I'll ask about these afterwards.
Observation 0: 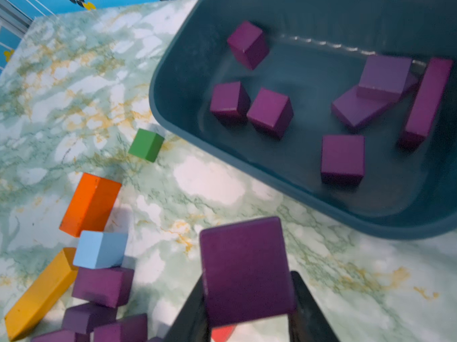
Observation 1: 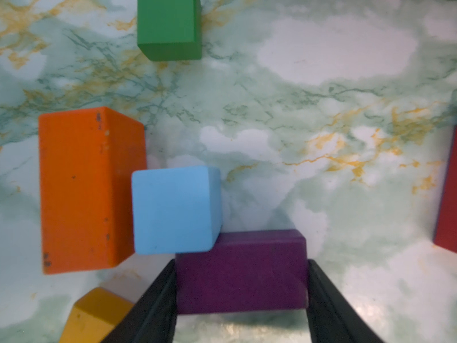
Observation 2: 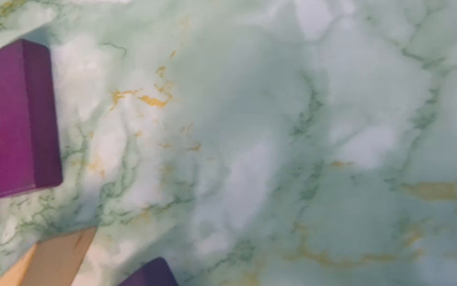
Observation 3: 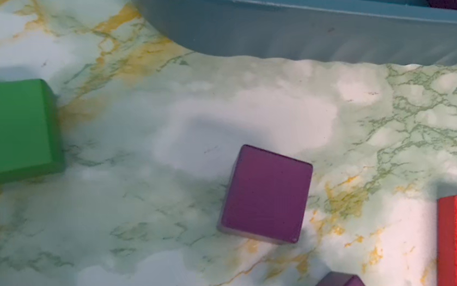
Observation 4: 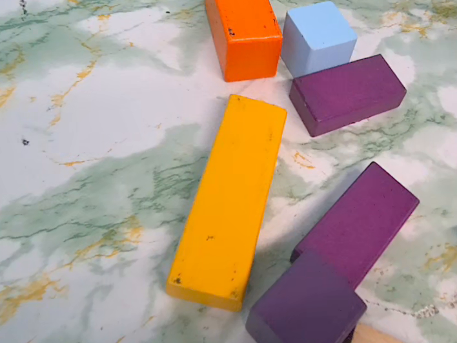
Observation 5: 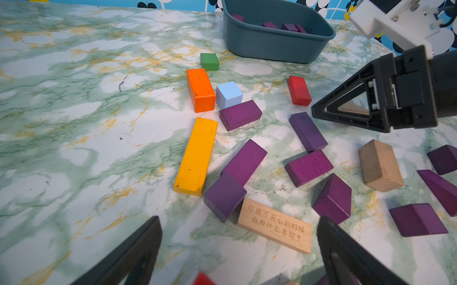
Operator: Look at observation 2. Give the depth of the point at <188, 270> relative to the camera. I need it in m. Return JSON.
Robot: {"value_m": 0.126}
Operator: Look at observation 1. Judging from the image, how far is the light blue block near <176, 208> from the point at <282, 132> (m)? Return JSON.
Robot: {"value_m": 0.065}
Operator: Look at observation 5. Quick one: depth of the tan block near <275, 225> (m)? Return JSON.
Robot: {"value_m": 0.161}
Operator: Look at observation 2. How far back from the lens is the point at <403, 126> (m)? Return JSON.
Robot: {"value_m": 0.107}
